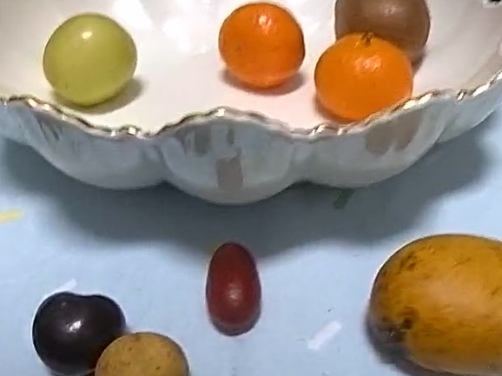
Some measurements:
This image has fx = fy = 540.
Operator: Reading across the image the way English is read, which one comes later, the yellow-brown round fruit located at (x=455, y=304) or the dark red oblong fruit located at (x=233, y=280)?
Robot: the yellow-brown round fruit
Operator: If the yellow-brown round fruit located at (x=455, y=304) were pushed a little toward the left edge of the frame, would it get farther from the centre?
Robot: no
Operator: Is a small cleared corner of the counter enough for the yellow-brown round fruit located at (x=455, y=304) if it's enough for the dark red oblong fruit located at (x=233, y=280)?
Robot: no
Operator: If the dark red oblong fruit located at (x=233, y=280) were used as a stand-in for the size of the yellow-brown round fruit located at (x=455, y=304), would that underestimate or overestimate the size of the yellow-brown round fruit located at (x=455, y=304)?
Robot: underestimate
